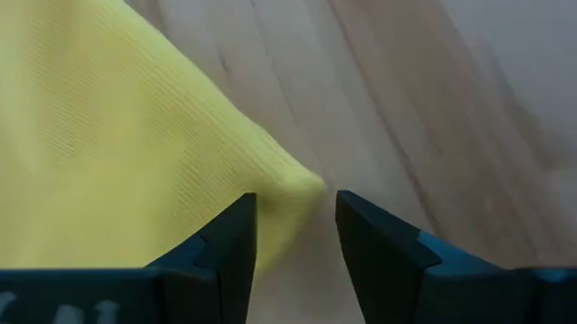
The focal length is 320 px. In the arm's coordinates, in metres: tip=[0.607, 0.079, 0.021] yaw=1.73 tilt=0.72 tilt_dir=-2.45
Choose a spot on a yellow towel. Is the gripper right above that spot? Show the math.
Yellow towel: at (106, 151)
Where the gripper would land: (298, 206)
Error right in the image ≈ -0.093 m
Error up in the image ≈ 0.028 m
Image right, in the arm's axes = (cos(yaw), sin(yaw)) = (cos(1.73), sin(1.73)) = (-0.159, 0.987)
Image up, in the arm's axes = (-sin(yaw), cos(yaw)) = (-0.987, -0.159)
Move = error right × image right + error up × image up = -0.093 × (-0.159, 0.987) + 0.028 × (-0.987, -0.159) = (-0.013, -0.096) m
Target = tip + move = (0.607, 0.079) + (-0.013, -0.096) = (0.594, -0.017) m
Distance to move = √((-0.013)² + (-0.096)²) = 0.097 m
Lined up (within 0.02 m)? 0.097 ≥ 0.02, so no
